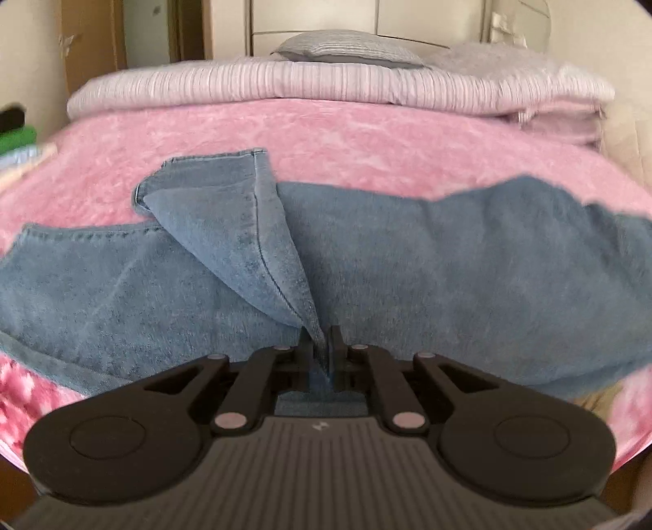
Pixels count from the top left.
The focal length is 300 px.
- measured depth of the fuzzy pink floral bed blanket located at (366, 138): 0.512 m.
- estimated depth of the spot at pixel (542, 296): 0.204 m.
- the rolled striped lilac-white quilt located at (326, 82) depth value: 0.684 m.
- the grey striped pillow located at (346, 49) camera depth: 0.704 m.
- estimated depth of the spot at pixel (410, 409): 0.064 m.
